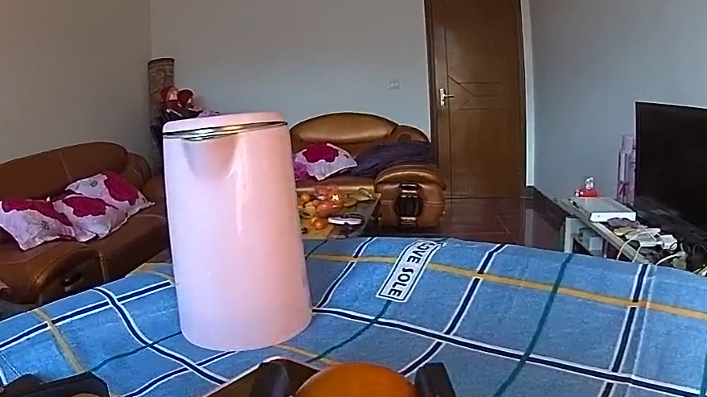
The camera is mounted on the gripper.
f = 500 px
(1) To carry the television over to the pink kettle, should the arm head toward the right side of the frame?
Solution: no
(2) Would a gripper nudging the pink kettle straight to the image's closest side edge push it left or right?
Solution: left
